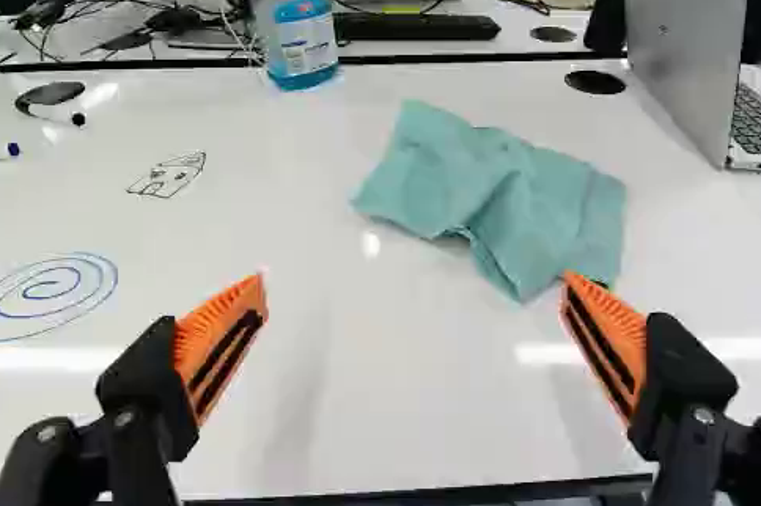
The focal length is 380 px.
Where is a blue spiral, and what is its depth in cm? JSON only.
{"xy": [43, 296], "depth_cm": 28.1}
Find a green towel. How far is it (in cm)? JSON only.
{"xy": [540, 217], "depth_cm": 29.7}
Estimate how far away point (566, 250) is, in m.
0.285
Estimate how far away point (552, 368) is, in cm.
24.0
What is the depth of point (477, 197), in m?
0.306
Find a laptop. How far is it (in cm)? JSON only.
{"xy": [752, 120], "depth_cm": 45.6}
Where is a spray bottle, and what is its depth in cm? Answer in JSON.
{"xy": [294, 25], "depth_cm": 51.2}
